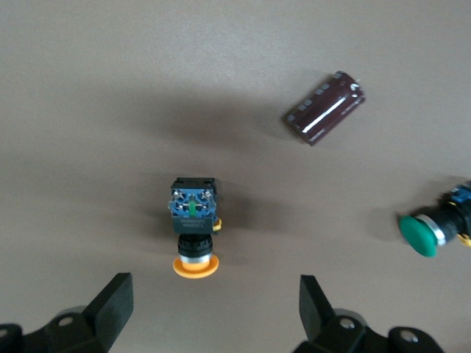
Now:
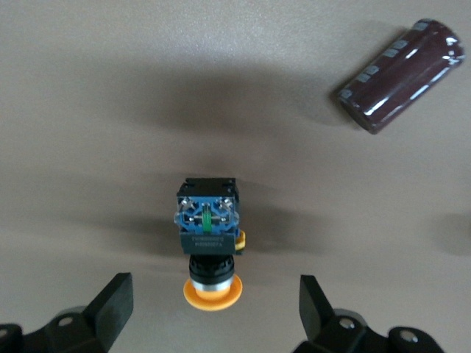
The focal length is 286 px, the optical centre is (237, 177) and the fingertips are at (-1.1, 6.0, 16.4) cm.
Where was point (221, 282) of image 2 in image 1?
[202, 256]
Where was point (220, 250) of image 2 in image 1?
[202, 230]
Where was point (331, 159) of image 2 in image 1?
[285, 164]
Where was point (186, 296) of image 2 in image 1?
[174, 268]
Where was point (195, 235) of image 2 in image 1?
[183, 218]
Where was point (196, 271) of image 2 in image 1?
[183, 247]
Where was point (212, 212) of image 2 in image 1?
[196, 201]
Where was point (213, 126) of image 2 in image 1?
[198, 138]
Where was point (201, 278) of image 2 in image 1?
[187, 252]
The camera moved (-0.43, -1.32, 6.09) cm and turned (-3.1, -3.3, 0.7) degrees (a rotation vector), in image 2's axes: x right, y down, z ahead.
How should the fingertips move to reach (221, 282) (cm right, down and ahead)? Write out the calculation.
Same point in image 1: (202, 256)
Lens distortion: small
Corrected for the turn = (202, 256) rotated by (3.1, 3.3, -0.7) degrees = (220, 240)
Disparity in y = 240 - 282 = -42 px
Pixels from centre = 240 - 177 = 63 px
Depth = (focal length * move down - pixels from centre * move ahead) / disparity = (286 * (-1.32) - 63 * 6.09) / (-42) = (-377.52 - 383.67) / (-42) = -761.19 / (-42) = 18.1 cm
Right of the camera = (x - centre x) * depth / focal length = (221 - 237) * 18.1 / 286 = -1.0 cm
Down from the camera = (y - centre y) * depth / focal length = (282 - 177) * 18.1 / 286 = 6.6 cm
From the fingertips = (right, down, depth) - fingertips = (-1.0, 6.6, 18.1) - (-1.1, 6.0, 16.4) = (0.1, 0.6, 1.7) cm
Between the fingers? no
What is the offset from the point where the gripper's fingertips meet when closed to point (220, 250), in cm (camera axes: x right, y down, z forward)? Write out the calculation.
Same point in image 1: (202, 230)
Lens distortion: small
Corrected for the turn = (202, 230) rotated by (3.1, 3.3, -0.7) degrees = (219, 214)
Disparity in y = 214 - 250 = -36 px
Pixels from centre = 214 - 177 = 37 px
Depth = (focal length * move down - pixels from centre * move ahead) / disparity = (286 * (-1.32) - 37 * 6.09) / (-36) = (-377.52 - 225.33) / (-36) = -602.85 / (-36) = 16.7 cm
Right of the camera = (x - centre x) * depth / focal length = (220 - 237) * 16.7 / 286 = -1.0 cm
Down from the camera = (y - centre y) * depth / focal length = (250 - 177) * 16.7 / 286 = 4.3 cm
From the fingertips = (right, down, depth) - fingertips = (-1.0, 4.3, 16.7) - (-1.1, 6.0, 16.4) = (0.1, -1.7, 0.3) cm
Between the fingers? maybe
